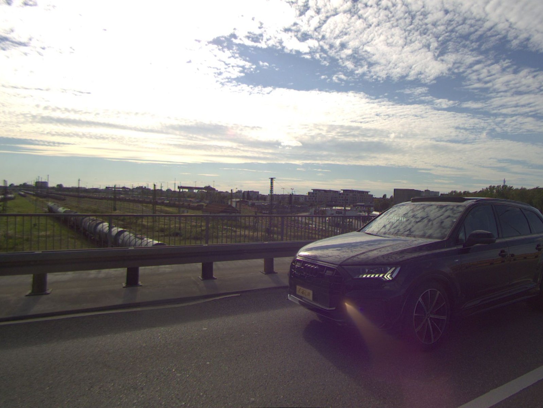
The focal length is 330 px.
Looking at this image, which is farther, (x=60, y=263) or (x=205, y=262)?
(x=205, y=262)

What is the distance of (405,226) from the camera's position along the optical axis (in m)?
5.80

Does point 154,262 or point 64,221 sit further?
point 64,221

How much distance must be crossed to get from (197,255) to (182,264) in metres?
1.43

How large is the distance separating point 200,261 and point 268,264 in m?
1.50

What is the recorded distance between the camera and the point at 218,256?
6.33 metres

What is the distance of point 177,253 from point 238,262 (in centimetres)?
208

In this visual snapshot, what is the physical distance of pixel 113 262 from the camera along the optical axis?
5.52m

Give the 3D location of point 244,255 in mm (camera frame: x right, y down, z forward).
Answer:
(-520, 969, 6612)

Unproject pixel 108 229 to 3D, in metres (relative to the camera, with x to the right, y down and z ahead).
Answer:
(-3.94, 0.59, 8.34)

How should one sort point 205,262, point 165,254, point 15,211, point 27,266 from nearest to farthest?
point 27,266
point 165,254
point 205,262
point 15,211

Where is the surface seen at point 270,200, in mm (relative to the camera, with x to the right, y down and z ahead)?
(-182, -776, 76240)

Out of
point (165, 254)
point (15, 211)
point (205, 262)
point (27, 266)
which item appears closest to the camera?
point (27, 266)

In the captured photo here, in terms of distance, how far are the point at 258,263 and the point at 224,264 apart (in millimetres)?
758

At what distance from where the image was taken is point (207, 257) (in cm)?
623

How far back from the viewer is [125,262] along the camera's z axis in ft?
18.3

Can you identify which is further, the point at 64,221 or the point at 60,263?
the point at 64,221

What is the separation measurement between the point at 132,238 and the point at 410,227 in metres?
6.52

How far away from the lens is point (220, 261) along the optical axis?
7796mm

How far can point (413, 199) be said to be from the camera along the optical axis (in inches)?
211

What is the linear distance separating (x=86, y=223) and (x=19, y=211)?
1269 millimetres

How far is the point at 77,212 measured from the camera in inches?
312

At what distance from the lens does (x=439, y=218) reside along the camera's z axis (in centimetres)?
625
